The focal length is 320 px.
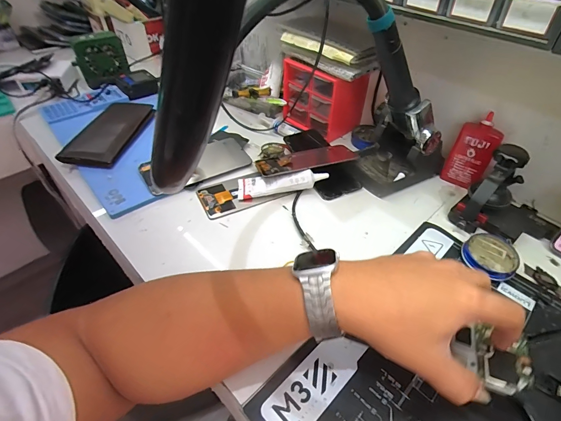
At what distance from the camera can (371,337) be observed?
250 mm

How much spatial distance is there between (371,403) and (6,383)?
280mm

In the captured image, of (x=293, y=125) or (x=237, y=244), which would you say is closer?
(x=237, y=244)

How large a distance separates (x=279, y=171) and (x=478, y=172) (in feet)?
1.009

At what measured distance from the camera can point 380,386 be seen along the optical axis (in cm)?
30.3

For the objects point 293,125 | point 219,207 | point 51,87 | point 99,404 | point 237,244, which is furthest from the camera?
point 51,87

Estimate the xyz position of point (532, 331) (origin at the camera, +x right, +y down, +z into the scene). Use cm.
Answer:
(27.3, 13.1, 33.8)

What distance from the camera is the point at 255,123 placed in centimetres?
66.8

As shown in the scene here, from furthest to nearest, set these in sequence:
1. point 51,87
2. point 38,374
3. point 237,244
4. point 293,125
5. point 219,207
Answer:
point 51,87 → point 293,125 → point 219,207 → point 237,244 → point 38,374

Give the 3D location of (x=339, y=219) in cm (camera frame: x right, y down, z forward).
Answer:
(8.7, 1.3, 46.7)

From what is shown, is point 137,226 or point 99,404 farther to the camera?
point 137,226

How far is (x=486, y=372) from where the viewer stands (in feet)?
0.896

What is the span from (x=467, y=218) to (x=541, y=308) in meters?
0.132

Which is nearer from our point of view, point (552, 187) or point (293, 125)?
point (552, 187)

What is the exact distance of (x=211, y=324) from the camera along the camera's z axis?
0.267 metres

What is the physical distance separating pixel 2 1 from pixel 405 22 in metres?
1.095

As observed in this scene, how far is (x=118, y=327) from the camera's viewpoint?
0.923 feet

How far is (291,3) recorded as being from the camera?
615mm

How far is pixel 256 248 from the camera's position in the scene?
16.93 inches

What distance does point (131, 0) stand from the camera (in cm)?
76.4

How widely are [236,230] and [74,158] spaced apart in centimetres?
30.6

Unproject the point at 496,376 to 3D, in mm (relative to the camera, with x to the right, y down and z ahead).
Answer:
(185, 142, 269)

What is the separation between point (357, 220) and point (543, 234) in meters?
0.254
